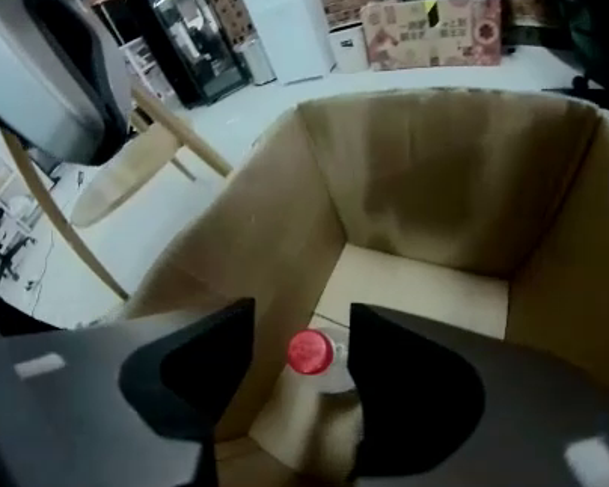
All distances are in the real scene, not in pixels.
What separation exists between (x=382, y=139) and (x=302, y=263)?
18.5 centimetres

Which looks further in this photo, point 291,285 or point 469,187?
point 291,285

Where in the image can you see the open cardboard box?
(427, 172)

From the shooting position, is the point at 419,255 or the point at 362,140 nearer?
the point at 362,140

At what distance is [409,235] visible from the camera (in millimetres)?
319

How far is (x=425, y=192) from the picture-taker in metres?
0.249

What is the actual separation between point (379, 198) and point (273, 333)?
0.736ft

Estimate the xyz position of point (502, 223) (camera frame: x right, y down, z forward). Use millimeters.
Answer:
(242, -12, 229)

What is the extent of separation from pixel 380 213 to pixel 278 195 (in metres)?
0.154

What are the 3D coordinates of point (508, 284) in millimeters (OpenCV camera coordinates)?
(294, 75, 274)

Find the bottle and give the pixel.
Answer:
(321, 364)

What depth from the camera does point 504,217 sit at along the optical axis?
22.2 centimetres

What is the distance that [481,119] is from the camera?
15.6 cm

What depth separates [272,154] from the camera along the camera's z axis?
0.710 ft

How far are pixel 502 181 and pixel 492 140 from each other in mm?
52

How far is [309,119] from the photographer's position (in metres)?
0.237

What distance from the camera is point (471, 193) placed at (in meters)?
0.221

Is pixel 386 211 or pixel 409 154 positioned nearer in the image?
pixel 409 154

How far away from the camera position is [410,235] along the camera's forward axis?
318 millimetres
